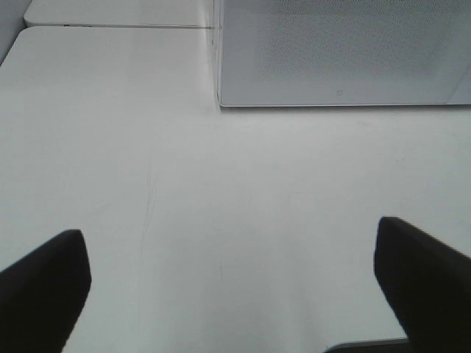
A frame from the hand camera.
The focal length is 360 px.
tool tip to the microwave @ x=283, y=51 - 42.3 cm
